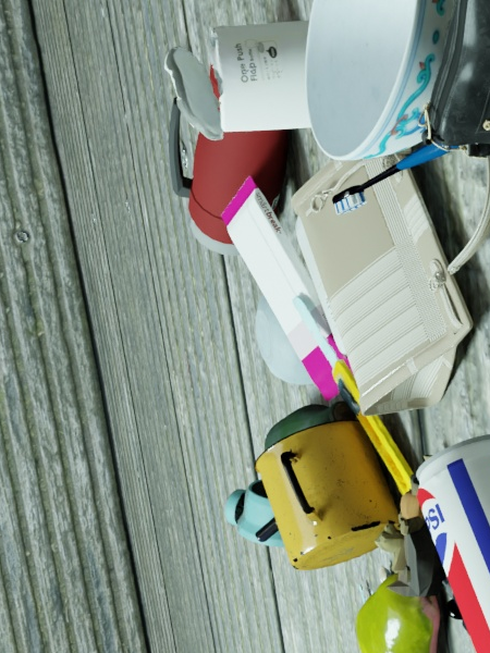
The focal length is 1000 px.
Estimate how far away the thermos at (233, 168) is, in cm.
89.7
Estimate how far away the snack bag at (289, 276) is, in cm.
87.0
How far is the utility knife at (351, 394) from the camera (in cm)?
80.5
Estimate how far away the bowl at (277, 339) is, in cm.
96.0
